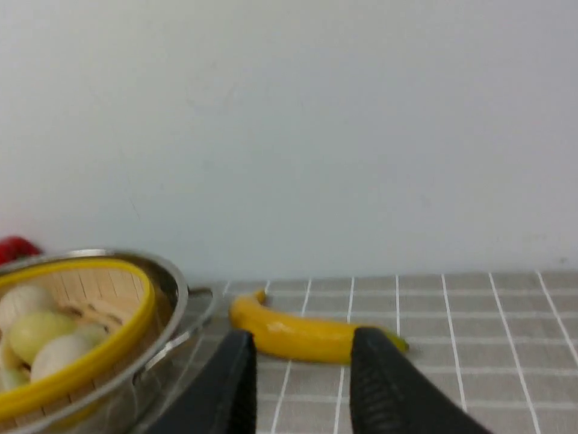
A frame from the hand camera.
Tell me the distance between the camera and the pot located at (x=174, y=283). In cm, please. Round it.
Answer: About 51 cm.
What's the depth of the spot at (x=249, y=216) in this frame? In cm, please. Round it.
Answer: About 61 cm.
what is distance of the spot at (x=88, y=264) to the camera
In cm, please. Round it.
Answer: About 55 cm.
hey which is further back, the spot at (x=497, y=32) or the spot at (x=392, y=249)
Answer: The spot at (x=392, y=249).
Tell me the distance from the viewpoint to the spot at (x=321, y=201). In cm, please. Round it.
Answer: About 59 cm.
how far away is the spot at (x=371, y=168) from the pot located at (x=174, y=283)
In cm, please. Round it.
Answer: About 23 cm.
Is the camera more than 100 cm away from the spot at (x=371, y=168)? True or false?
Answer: False.
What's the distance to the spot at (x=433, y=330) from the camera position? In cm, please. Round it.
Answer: About 51 cm.
